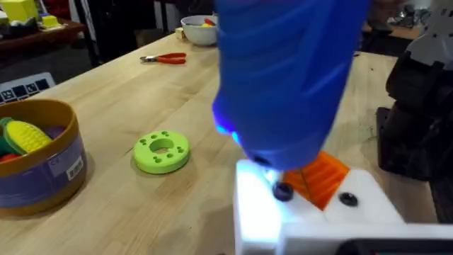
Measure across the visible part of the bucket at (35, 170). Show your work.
Real size ≈ 15.5 cm
Edges: (43, 99), (43, 210)
Size in pixels = 210 - 99 = 111 px
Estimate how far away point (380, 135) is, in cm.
46.0
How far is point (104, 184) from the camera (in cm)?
37.1
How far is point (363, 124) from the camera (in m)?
0.514
